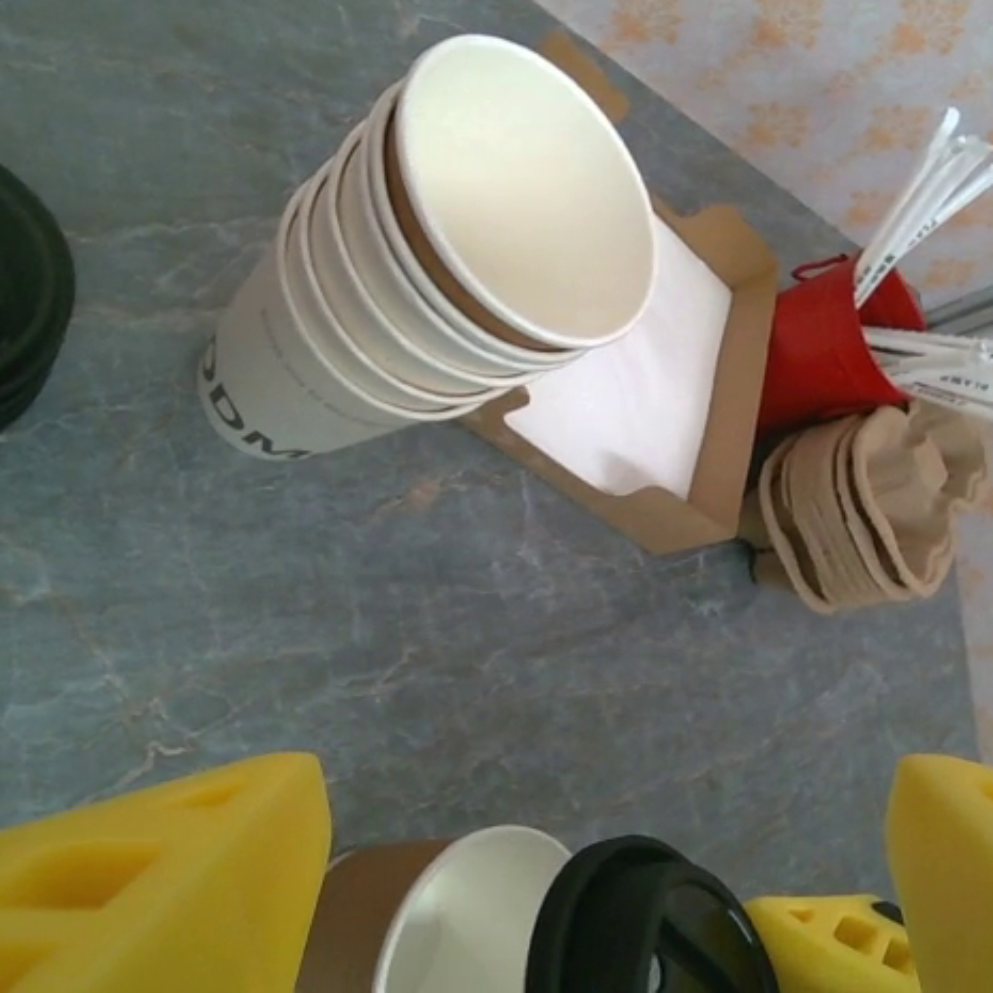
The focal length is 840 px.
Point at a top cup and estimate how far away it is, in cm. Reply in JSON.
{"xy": [524, 182], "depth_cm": 25.1}
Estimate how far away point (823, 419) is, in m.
0.530
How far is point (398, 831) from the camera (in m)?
0.343
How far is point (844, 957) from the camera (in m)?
0.220
